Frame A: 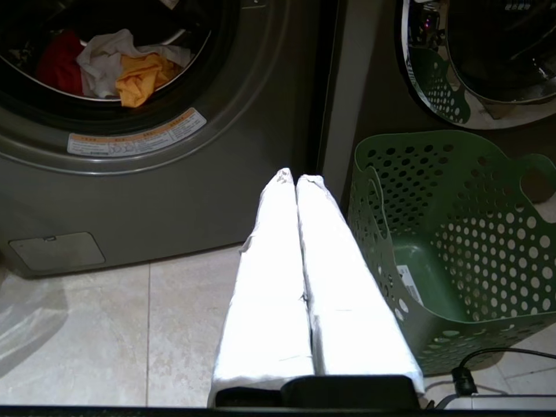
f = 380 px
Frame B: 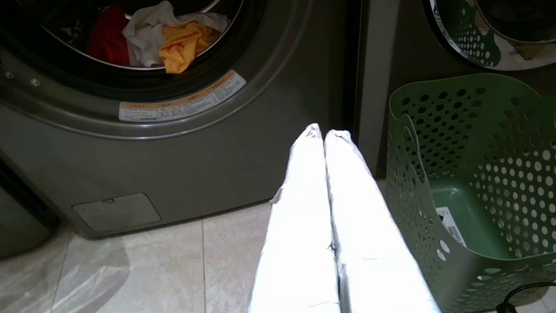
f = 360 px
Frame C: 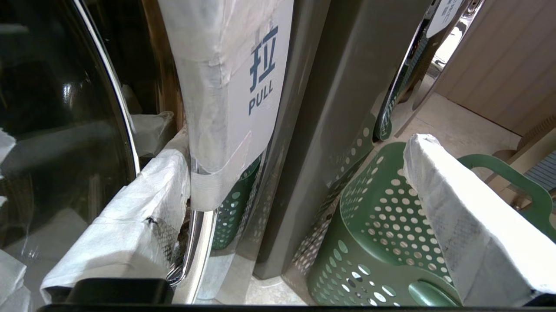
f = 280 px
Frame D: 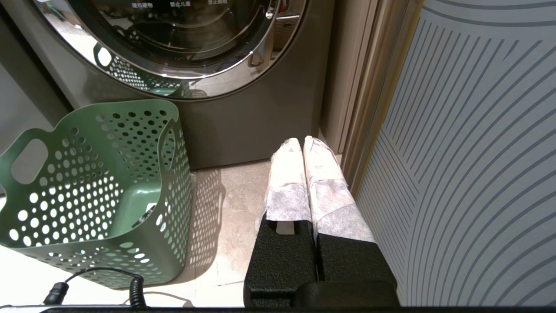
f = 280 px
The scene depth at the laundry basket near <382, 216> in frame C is 60.0 centimetres.
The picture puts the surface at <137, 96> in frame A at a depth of 67.5 centimetres.
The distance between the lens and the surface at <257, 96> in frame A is 63.1 centimetres.
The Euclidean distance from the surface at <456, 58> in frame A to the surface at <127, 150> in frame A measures 57.4 centimetres.
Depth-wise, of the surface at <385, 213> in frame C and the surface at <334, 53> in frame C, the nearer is the surface at <334, 53> in frame C.
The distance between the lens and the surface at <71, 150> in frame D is 66.1 centimetres.
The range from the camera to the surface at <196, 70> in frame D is 66.6 centimetres.
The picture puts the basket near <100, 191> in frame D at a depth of 74.6 centimetres.
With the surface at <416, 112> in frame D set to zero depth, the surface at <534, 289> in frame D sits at -11.6 centimetres.
